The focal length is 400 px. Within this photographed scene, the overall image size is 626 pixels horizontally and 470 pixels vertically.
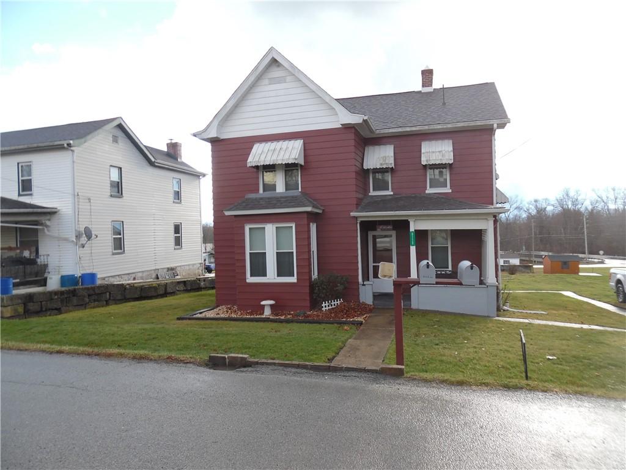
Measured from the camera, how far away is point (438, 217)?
40.2ft

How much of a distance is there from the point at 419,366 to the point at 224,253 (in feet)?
28.5

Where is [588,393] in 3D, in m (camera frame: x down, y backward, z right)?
(2.18, -5.46, 3.79)

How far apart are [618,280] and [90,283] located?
849 inches

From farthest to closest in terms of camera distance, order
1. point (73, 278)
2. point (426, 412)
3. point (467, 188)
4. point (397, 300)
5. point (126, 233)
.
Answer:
point (126, 233)
point (73, 278)
point (467, 188)
point (397, 300)
point (426, 412)

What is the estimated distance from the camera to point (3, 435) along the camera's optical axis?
4535mm

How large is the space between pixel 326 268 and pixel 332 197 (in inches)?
90.2

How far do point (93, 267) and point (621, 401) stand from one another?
19.7m

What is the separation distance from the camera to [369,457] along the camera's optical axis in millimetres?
3926

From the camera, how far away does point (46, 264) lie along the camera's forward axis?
17.9 meters

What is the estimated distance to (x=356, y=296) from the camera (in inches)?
499

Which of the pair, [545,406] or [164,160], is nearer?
[545,406]

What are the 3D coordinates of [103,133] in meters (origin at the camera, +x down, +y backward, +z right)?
(-5.03, -19.61, -10.35)

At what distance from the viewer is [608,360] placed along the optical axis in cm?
700

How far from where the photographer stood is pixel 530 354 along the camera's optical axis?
7316 mm

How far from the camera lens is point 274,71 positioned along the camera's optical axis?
13.2 meters

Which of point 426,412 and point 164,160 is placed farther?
point 164,160

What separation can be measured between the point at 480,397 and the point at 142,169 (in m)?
21.6

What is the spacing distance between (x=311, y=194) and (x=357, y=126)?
2668 millimetres

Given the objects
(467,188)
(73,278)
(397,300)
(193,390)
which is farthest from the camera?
(73,278)

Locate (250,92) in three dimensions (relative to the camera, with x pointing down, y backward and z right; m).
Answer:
(-4.83, -13.43, -2.10)

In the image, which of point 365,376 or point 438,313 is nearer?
point 365,376

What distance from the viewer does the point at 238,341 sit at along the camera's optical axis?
836 centimetres
